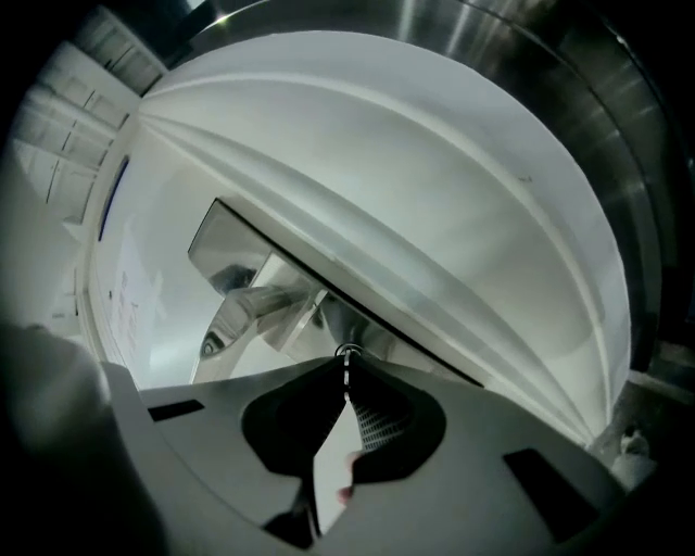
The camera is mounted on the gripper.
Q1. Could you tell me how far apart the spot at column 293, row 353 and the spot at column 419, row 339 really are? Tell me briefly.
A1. About 9.8 centimeters, straight-line.

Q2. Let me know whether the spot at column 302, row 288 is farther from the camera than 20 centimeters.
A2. no

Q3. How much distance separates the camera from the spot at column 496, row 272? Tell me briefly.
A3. The depth is 7.9 centimeters.

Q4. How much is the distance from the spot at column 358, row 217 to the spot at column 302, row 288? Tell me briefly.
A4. That's roughly 6.2 centimeters.

